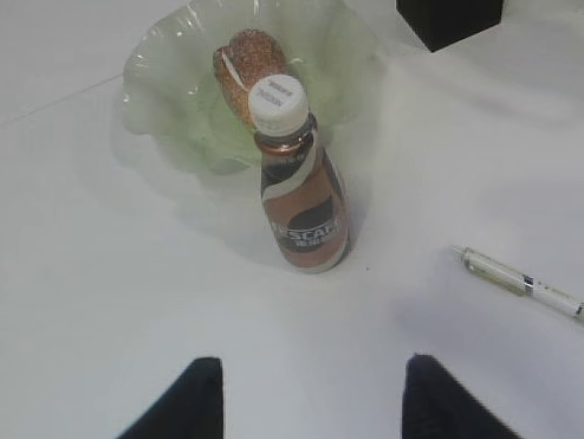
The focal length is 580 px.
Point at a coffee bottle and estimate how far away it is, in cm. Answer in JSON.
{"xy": [302, 186], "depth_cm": 35.0}
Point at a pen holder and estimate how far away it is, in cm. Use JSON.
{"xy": [446, 10], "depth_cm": 49.5}
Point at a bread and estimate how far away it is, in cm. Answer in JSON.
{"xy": [251, 57], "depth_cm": 47.4}
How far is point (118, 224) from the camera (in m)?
0.491
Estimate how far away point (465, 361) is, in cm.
38.7
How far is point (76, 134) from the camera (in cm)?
55.1
